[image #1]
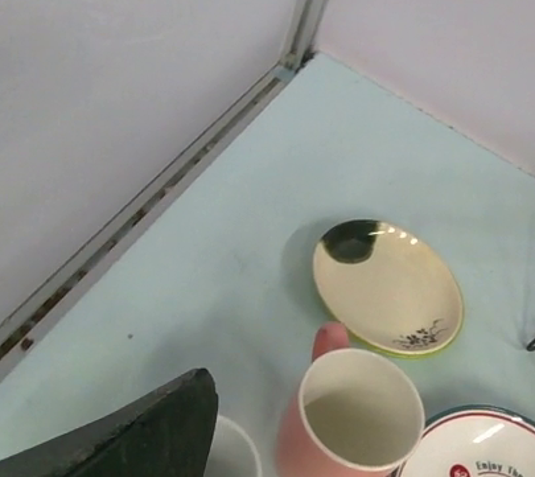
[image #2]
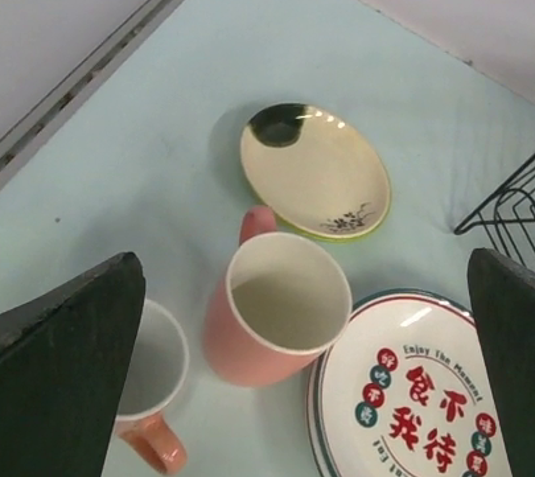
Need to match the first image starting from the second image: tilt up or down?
Up.
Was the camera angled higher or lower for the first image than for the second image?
Higher.
